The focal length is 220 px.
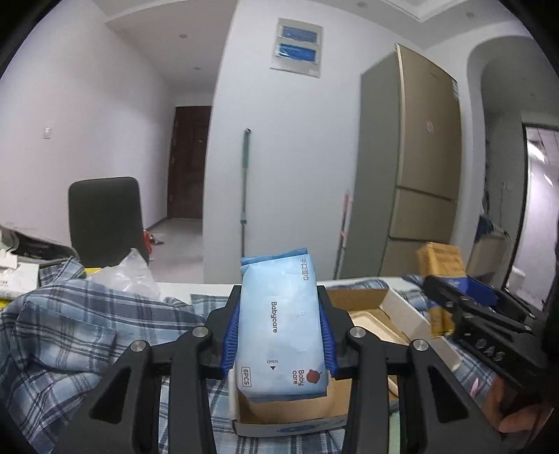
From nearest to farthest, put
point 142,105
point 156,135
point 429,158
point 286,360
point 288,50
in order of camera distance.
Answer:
point 286,360, point 429,158, point 288,50, point 142,105, point 156,135

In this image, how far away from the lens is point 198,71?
2303 millimetres

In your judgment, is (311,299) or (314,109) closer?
(311,299)

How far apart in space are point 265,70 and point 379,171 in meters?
0.94

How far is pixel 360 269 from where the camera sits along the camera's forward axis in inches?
48.01

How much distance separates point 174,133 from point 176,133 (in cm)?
3.1

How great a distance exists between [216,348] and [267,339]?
0.03 m

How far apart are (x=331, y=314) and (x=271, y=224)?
1.25 meters

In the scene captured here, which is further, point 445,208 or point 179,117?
point 179,117

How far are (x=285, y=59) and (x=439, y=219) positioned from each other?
1.36m

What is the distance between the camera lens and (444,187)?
2.953 feet

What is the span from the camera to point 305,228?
1.38 m

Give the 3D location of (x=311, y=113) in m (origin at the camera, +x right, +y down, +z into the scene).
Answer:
(0.206, -0.769, 1.184)

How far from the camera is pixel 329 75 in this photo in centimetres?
111.4

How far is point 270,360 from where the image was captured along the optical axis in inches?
3.25

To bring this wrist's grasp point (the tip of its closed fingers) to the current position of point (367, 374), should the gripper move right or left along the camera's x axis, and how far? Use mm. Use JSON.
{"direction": "right", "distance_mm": 28}

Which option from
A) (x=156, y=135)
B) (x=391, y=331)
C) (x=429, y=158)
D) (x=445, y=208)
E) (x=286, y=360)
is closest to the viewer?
(x=286, y=360)

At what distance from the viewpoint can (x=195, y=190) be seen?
3637 mm

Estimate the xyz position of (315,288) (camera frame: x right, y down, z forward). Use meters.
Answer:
(0.018, 0.026, 0.104)

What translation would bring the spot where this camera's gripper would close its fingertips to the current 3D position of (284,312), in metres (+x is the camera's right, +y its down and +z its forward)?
(0.003, 0.001, -0.034)

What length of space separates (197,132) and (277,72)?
283.0 centimetres

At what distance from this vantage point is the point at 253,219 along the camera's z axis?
131.3 centimetres

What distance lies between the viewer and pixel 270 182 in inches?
50.04

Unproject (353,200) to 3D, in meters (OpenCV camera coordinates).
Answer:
(0.490, -0.230, 1.355)

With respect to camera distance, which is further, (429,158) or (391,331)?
(429,158)

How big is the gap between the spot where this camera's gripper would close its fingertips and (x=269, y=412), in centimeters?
11.3

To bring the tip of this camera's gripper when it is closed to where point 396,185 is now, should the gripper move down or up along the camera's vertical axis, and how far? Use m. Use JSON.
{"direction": "up", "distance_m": 0.276}
